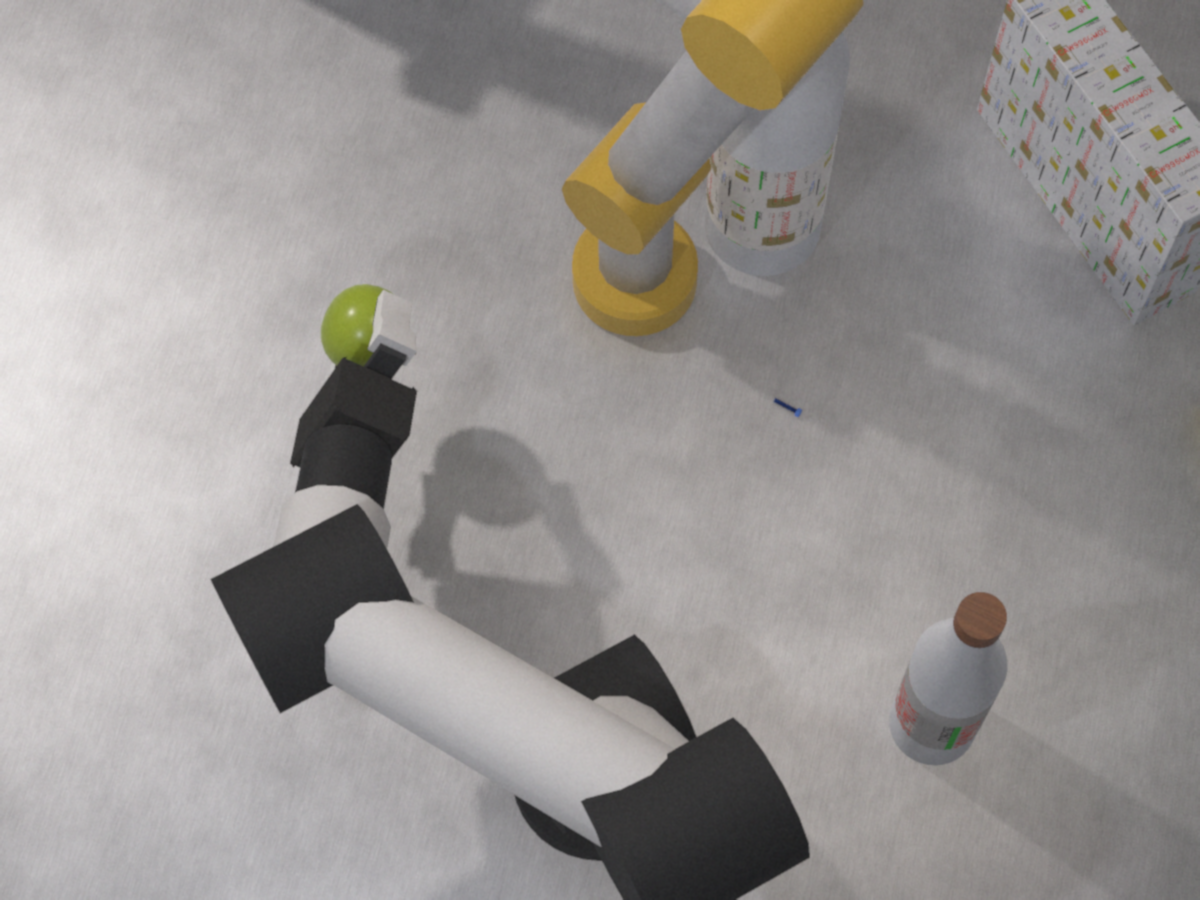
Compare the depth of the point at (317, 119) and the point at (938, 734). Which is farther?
point at (317, 119)
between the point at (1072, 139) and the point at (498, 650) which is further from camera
point at (1072, 139)
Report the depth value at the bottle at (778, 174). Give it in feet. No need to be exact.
5
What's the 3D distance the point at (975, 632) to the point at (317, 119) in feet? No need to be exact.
2
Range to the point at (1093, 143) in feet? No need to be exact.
5
